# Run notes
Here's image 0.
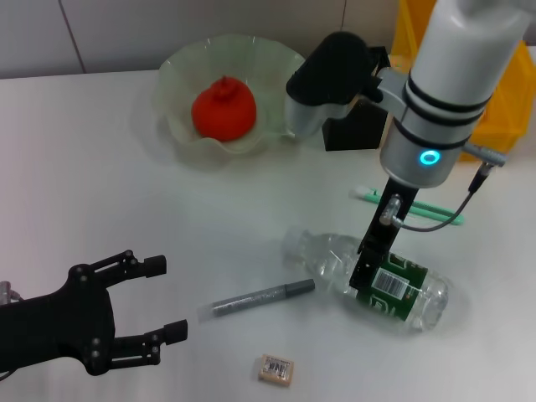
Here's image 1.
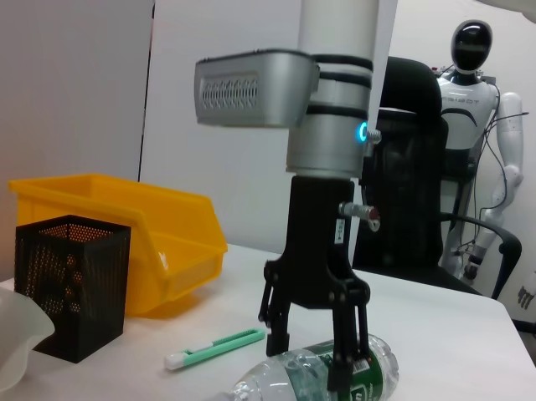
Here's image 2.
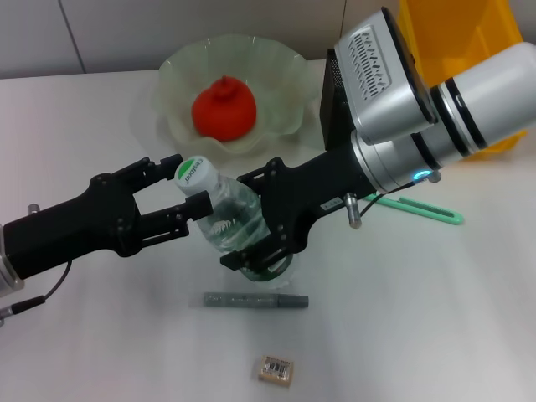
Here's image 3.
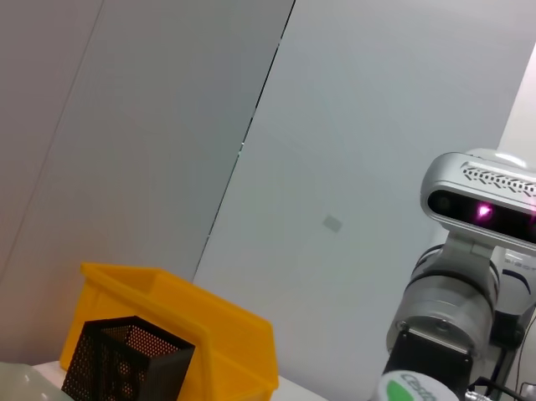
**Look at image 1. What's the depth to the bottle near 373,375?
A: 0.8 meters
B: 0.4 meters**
B

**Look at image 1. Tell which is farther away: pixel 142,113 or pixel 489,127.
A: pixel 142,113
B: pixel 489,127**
B

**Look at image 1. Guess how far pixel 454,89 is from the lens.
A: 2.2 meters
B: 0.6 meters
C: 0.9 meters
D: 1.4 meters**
A

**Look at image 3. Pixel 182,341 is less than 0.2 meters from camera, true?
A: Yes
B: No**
B

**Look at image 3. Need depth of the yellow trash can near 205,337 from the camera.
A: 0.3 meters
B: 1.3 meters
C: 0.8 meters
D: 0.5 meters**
D

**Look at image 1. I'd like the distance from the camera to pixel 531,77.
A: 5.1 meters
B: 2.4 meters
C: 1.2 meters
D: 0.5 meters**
B

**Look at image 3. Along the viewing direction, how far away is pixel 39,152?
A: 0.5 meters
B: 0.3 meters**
A

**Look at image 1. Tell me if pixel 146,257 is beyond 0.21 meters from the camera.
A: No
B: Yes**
B

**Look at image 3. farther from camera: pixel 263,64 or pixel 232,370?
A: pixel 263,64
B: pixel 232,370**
A

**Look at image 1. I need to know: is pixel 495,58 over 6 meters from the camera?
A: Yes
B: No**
B

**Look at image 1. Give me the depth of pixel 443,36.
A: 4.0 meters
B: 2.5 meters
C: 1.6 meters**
B

